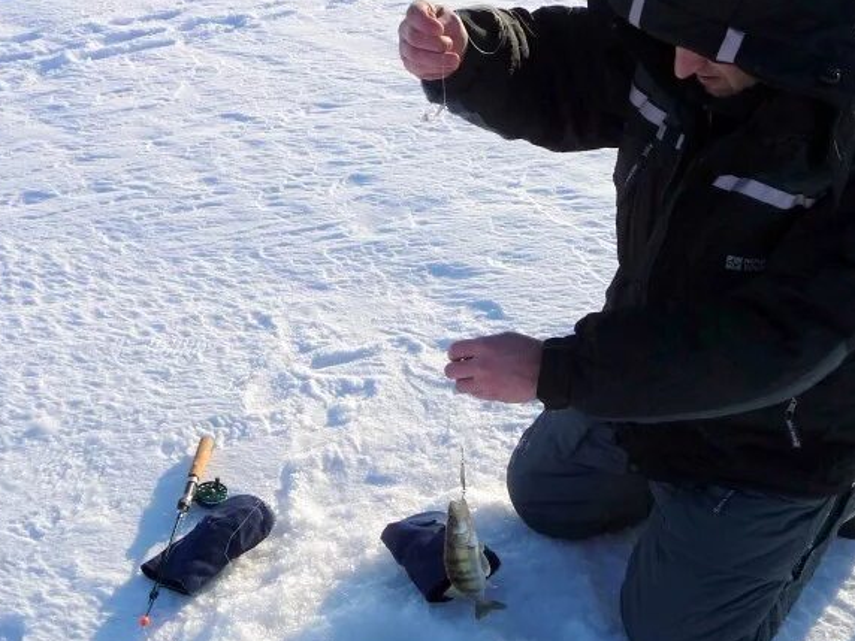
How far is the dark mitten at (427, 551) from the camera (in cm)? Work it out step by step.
Opposite edges: (390, 522), (450, 600)
Real span ≈ 27.3 cm
Apparent span = √((450 - 390)² + (600 - 522)²) = 98 px
Focal length ≈ 1050 px
Distance = focal length × real span / apparent span = 1050 × 27.3 / 98 = 292.5 cm
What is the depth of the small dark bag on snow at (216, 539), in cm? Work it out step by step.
Opposite edges: (160, 585), (265, 502)
Real span ≈ 37.9 cm
Apparent span = √((265 - 160)² + (585 - 502)²) = 134 px
Distance = focal length × real span / apparent span = 1050 × 37.9 / 134 = 297.0 cm
